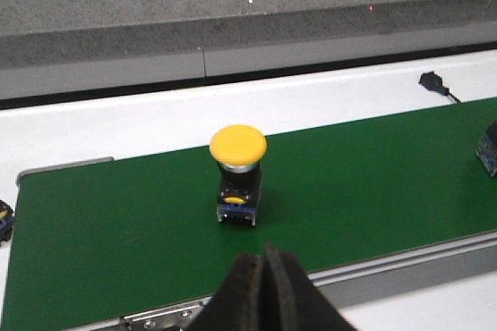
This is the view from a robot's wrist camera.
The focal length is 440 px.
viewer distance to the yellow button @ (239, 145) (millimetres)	288
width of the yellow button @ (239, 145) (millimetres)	37
